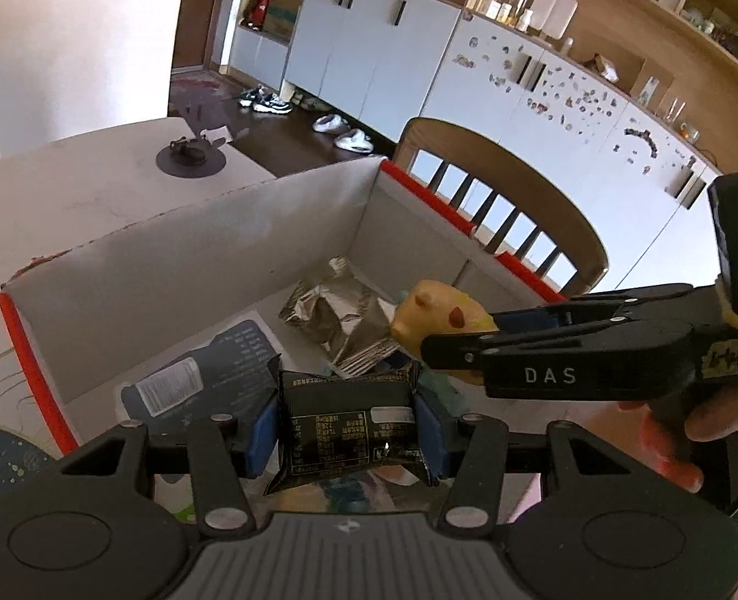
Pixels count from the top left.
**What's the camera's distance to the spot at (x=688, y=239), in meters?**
1.300 meters

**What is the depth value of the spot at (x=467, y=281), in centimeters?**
30.2 centimeters

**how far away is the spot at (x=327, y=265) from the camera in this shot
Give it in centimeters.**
34.6 centimeters

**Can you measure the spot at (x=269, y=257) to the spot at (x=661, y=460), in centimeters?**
26.8 centimeters

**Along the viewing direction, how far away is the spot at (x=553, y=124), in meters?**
1.494 meters

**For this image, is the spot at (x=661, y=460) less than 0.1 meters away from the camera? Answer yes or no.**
no

